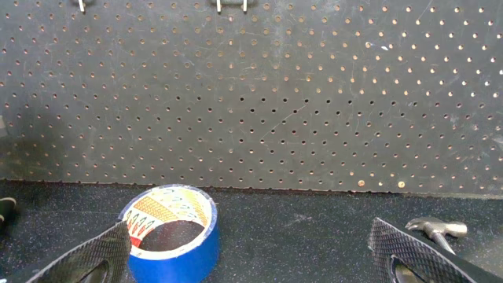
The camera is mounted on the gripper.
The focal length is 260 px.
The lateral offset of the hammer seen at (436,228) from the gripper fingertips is 7 inches to the right.
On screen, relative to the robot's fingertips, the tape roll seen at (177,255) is lower.
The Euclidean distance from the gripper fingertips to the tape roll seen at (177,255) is 5 inches.
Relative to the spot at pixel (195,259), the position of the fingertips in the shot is higher.
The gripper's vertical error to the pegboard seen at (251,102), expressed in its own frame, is 1 inch down.
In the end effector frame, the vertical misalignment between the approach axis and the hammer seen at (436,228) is 5 inches down.
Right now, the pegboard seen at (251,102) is 9 inches from the gripper tips.
